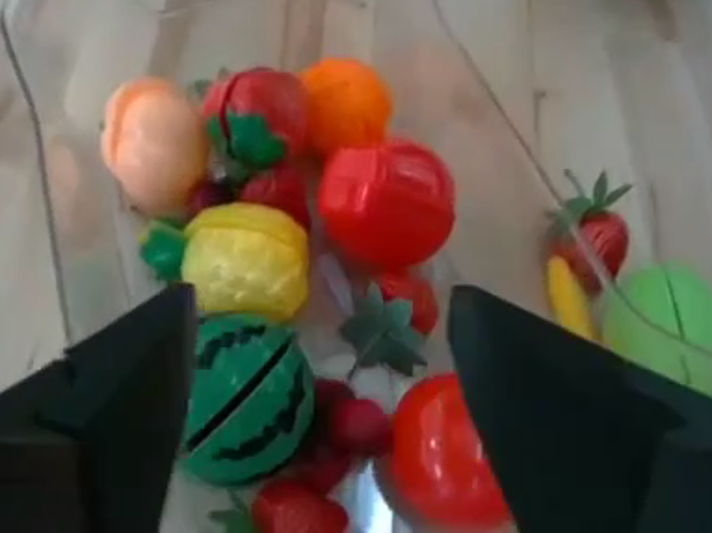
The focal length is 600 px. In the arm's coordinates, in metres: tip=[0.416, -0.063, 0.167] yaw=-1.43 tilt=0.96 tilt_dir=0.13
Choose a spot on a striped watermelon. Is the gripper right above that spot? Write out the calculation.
Striped watermelon: pixel (248, 396)
Where the gripper would land: (297, 448)
Gap right in the picture ~ -0.016 m
Gap up in the picture ~ 0.013 m
Picture right, in the arm's axes = (cos(yaw), sin(yaw)) = (cos(-1.43), sin(-1.43)) = (0.140, -0.990)
Picture up, in the arm's axes = (-sin(yaw), cos(yaw)) = (0.990, 0.140)
Move = gap right * picture right + gap up * picture up = -0.016 * (0.140, -0.990) + 0.013 * (0.990, 0.140) = (0.011, 0.018) m
Goal = tip + move = (0.416, -0.063) + (0.011, 0.018) = (0.427, -0.045) m
Length of the move = sqrt(0.011**2 + 0.018**2) = 0.021 m
Lined up (within 0.02 m)? 0.021 >= 0.02, so no
